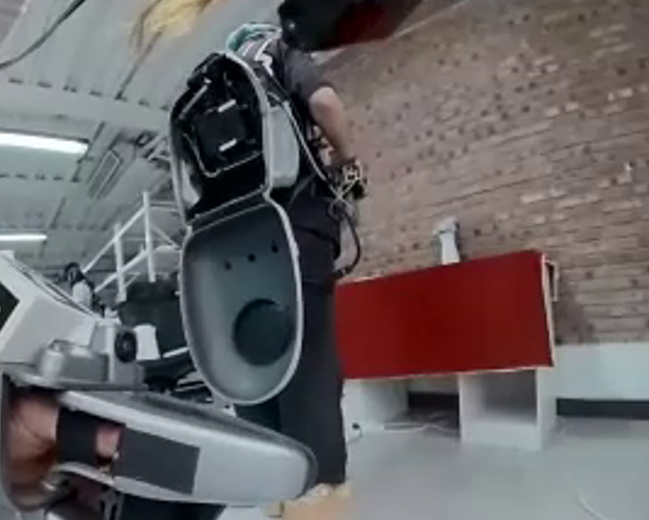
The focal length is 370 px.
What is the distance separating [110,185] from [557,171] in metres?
4.323

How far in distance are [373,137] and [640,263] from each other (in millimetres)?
1711

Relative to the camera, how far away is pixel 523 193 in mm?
1836

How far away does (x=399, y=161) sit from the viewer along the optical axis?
233.4 centimetres

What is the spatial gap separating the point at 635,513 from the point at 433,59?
244.4cm

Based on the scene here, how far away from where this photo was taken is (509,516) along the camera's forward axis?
2.411 feet

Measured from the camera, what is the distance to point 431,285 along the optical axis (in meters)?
1.458

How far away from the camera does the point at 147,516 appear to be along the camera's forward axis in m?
0.138

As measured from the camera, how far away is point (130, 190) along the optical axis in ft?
14.015

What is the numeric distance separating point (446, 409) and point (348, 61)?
244.6 cm

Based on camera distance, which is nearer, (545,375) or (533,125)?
(545,375)

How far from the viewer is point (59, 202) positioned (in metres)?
4.488

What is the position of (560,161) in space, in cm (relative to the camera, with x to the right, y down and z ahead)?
(117.0, -53.7, 172.5)

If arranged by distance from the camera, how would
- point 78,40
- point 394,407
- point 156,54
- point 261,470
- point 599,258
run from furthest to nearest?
point 156,54, point 78,40, point 394,407, point 599,258, point 261,470

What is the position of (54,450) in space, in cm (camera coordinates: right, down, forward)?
(-12.3, 8.0, 12.6)

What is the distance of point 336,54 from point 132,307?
7.730 ft

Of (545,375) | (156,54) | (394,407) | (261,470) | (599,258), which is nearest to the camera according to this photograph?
(261,470)

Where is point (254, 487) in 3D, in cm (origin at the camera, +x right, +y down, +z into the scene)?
(-2.6, 8.4, 11.8)

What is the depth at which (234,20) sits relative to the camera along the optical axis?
2.668 metres

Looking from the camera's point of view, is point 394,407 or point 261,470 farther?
point 394,407

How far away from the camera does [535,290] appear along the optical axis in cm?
119.8

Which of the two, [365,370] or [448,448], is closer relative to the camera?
[448,448]

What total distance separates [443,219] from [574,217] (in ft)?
2.309
